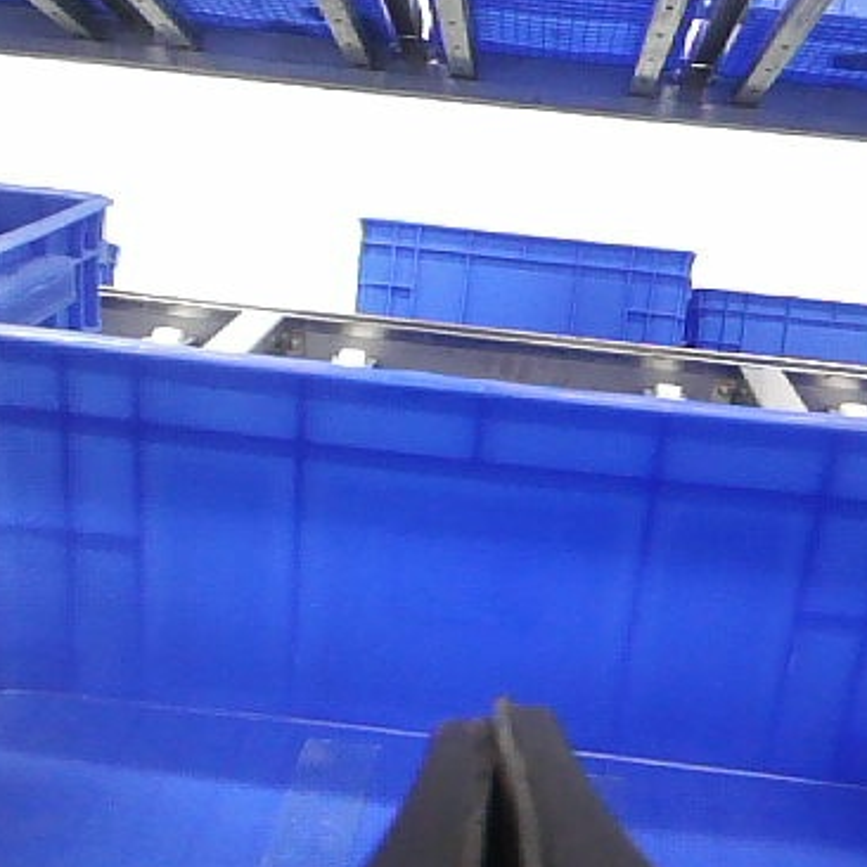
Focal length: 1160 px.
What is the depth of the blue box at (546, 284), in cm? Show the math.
Physical size ≈ 42.4 cm
Opposite edges: (361, 265), (688, 299)
Size in the image = sqrt((688 - 361)^2 + (299 - 265)^2) = 329 px
Depth = focal length * physical size / size in the image = 1160 * 42.4 / 329 = 149.5 cm
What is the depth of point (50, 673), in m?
0.500
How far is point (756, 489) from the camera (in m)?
0.451
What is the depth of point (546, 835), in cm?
8.8
